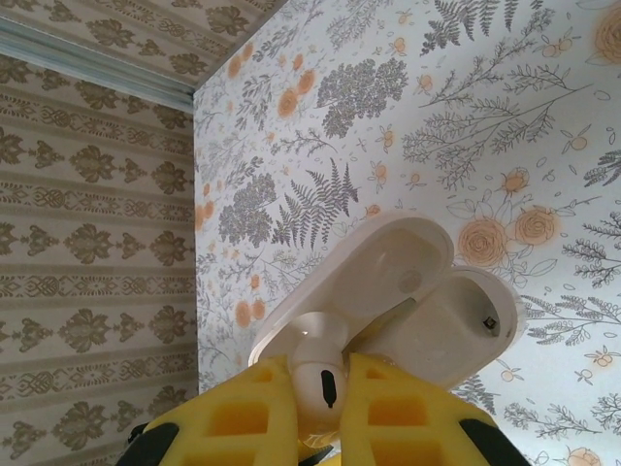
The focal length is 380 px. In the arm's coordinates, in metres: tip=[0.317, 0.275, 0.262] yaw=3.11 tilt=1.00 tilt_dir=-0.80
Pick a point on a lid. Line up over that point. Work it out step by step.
Lid: at (395, 259)
Spot straight below the gripper: (586, 324)
Error right in the picture ~ 0.023 m (as if seen from straight overhead; perspective puts the point's pixel left of the landing spot)
Error up in the picture ~ 0.027 m
Picture right, in the arm's axes = (cos(yaw), sin(yaw)) = (cos(3.11), sin(3.11)) = (-1.000, 0.032)
Picture up, in the arm's axes = (-sin(yaw), cos(yaw)) = (-0.032, -1.000)
Move = error right * picture right + error up * picture up = 0.023 * (-1.000, 0.032) + 0.027 * (-0.032, -1.000) = (-0.024, -0.026) m
Target = tip + move = (0.317, 0.275) + (-0.024, -0.026) = (0.293, 0.249) m
Distance to move = sqrt((-0.024)**2 + (-0.026)**2) = 0.035 m
Lined up to begin with (within 0.02 m)? 0.035 >= 0.02, so no
